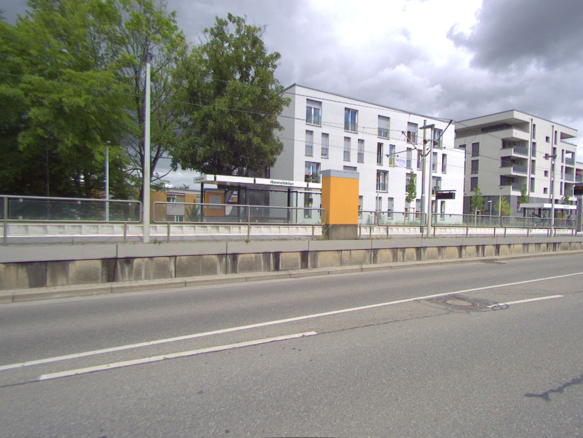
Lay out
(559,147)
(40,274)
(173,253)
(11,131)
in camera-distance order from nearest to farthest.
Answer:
(40,274), (173,253), (11,131), (559,147)

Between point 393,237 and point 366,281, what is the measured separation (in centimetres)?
370

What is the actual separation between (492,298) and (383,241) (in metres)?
4.90

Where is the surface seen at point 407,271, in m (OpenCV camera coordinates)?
(3.37, 1.46, 10.29)

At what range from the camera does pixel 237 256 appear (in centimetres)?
902

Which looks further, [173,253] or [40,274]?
[173,253]

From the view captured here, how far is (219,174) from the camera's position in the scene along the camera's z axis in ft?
63.9

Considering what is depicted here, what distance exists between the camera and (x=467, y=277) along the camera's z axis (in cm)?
954

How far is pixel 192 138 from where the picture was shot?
21.8 m

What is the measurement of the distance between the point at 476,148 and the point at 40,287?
66.1 metres

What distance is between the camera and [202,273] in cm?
863

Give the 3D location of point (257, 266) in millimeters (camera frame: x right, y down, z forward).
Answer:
(-888, 1185, 9330)

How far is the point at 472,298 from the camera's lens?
22.5 ft

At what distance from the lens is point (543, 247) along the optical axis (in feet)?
57.1

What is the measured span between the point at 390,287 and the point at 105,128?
24316 millimetres

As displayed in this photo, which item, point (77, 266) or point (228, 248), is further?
point (228, 248)

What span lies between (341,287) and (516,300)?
344 centimetres

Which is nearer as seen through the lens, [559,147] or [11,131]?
[11,131]

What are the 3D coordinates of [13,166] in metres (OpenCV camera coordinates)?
(-17.57, -3.15, 23.46)

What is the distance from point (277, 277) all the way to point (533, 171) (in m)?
66.3

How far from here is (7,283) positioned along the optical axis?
22.2 feet

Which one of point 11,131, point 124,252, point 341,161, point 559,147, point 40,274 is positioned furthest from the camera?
point 559,147

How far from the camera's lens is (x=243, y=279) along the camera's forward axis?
858 cm
